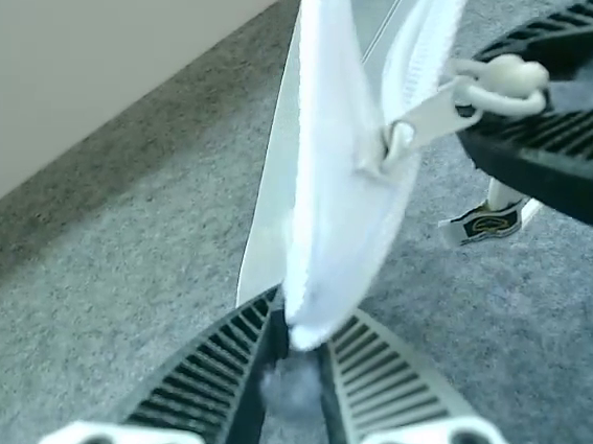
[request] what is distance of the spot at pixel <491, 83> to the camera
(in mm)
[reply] 118 millimeters
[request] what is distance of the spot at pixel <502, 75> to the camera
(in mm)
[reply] 117 millimeters
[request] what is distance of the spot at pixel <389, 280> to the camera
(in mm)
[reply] 272 millimeters
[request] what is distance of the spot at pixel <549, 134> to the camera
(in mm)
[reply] 110 millimeters
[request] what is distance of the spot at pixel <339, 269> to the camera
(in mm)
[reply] 107 millimeters
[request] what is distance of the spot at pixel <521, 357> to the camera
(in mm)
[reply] 224 millimeters
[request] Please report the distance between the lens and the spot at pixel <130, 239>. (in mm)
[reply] 370 millimeters
